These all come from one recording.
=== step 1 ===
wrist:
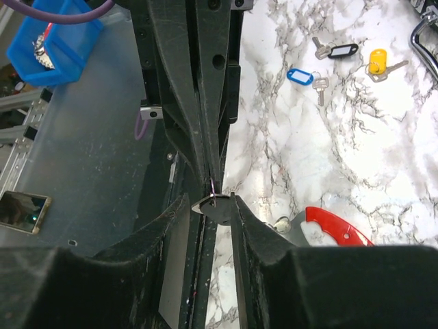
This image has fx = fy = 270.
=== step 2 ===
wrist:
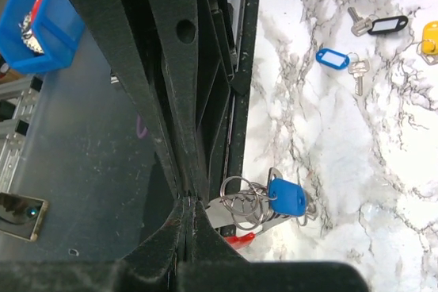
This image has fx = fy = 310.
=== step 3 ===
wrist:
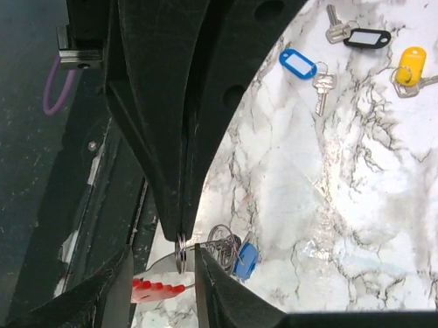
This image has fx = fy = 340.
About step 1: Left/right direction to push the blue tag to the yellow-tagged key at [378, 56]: right.
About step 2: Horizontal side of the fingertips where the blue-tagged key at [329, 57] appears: right
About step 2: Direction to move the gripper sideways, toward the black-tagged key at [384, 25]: right.
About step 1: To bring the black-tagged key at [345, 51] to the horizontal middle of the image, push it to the left.
